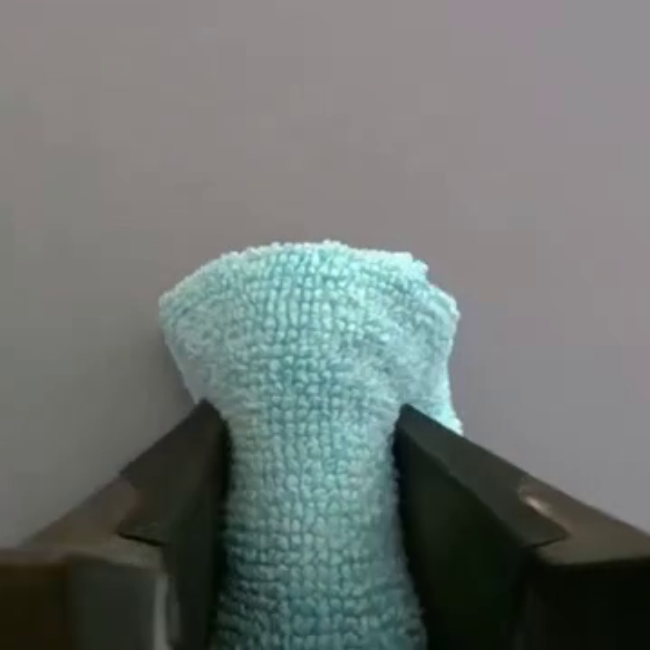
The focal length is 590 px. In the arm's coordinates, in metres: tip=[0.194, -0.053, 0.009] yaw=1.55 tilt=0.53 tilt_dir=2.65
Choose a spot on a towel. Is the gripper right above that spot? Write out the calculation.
Towel: pixel (314, 424)
Spot straight below the gripper: (305, 431)
Offset right in the image ≈ -0.006 m
Offset up in the image ≈ 0.002 m
Image right, in the arm's axes = (cos(yaw), sin(yaw)) = (cos(1.55), sin(1.55)) = (0.021, 1.000)
Image up, in the arm's axes = (-sin(yaw), cos(yaw)) = (-1.000, 0.021)
Move = offset right × image right + offset up × image up = -0.006 × (0.021, 1.000) + 0.002 × (-1.000, 0.021) = (-0.002, -0.006) m
Target = tip + move = (0.194, -0.053) + (-0.002, -0.006) = (0.192, -0.059) m
Distance to move = √((-0.002)² + (-0.006)²) = 0.006 m
Lined up (within 0.02 m)? 0.006 < 0.02, so yes
